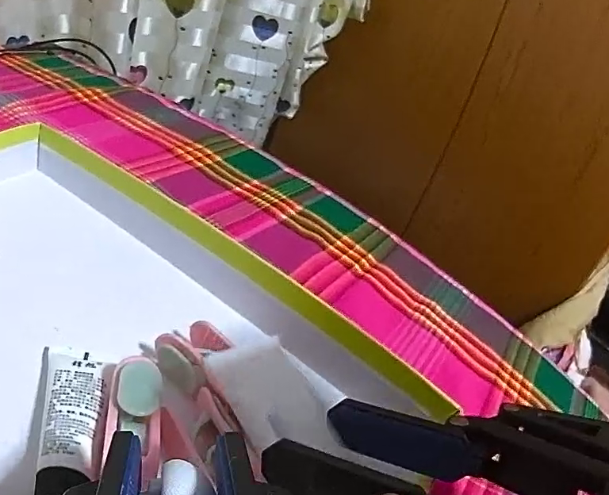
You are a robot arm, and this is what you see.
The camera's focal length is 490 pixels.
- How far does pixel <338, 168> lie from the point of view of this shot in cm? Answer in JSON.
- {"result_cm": 111.8}
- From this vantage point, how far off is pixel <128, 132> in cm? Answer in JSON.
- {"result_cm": 36.0}
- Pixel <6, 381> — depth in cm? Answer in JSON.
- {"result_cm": 15.7}
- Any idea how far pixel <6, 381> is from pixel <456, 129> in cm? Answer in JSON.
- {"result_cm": 96.3}
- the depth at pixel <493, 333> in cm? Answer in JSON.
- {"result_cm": 31.3}
